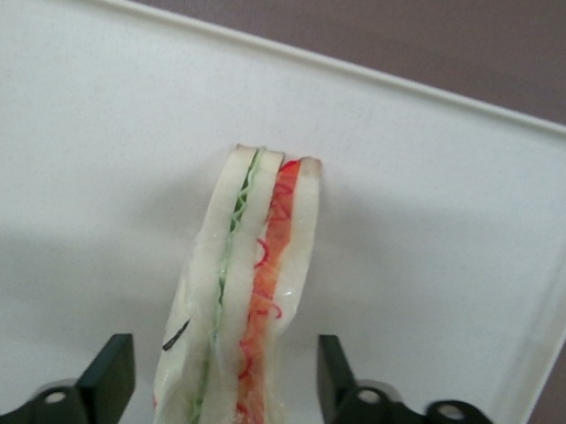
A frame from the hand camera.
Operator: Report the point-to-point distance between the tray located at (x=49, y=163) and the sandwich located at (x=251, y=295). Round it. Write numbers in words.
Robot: Five inches.
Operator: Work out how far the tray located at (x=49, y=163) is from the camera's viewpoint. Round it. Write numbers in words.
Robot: Nine inches.
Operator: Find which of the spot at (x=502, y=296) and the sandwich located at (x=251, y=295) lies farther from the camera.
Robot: The spot at (x=502, y=296).
